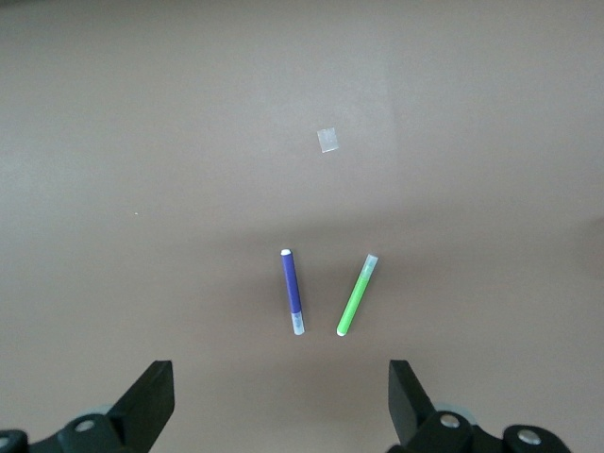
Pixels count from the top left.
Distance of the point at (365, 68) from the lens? The point at (365, 68) sits about 49 centimeters away.
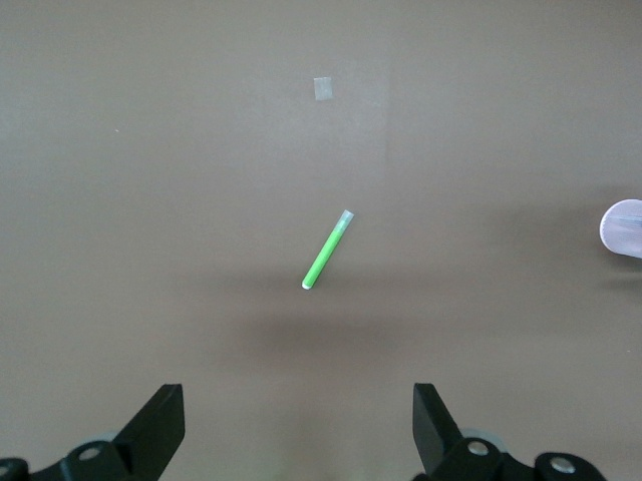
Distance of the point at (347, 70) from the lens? The point at (347, 70) sits about 54 centimeters away.
